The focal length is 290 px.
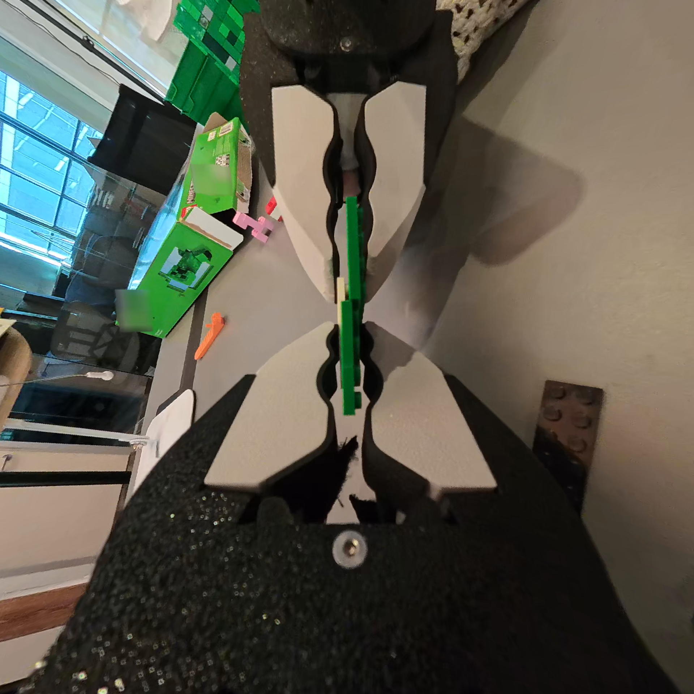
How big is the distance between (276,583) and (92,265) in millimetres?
4510

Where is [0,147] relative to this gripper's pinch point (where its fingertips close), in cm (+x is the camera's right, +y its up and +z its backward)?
(-420.6, 241.8, -339.5)

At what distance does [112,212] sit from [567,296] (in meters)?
4.623

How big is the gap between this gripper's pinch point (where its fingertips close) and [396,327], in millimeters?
39

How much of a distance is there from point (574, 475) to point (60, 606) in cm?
253.7

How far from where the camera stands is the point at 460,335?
0.141 metres

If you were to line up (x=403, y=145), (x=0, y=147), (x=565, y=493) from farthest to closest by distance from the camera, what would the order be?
1. (x=0, y=147)
2. (x=403, y=145)
3. (x=565, y=493)

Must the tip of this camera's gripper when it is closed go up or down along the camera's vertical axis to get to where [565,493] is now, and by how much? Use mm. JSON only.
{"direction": "down", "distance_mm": 57}

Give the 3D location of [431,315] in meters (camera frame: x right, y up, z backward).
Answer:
(0.045, 0.017, -0.155)

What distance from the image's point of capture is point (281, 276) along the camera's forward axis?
29.1 centimetres

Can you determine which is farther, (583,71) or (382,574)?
(583,71)

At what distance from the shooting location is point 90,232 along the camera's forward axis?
11.171ft

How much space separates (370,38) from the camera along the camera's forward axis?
0.118 metres

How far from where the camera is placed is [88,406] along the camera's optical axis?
3155mm

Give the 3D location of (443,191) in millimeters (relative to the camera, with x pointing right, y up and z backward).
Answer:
(58, 93, -175)

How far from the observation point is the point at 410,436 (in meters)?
0.075

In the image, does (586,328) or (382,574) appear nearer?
(382,574)

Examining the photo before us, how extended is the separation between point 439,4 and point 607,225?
17.3cm

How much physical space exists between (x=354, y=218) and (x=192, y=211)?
1.053 feet

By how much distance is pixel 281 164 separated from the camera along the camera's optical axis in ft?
0.403

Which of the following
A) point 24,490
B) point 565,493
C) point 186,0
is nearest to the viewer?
point 565,493

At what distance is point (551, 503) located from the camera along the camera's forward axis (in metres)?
0.060

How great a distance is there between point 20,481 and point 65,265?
15.427 feet

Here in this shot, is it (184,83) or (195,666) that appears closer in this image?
(195,666)

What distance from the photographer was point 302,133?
0.403 feet

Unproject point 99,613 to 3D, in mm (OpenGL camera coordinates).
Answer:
(-38, -41, -45)

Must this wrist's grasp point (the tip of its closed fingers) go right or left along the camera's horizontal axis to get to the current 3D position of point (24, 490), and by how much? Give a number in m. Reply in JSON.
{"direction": "left", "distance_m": 2.808}
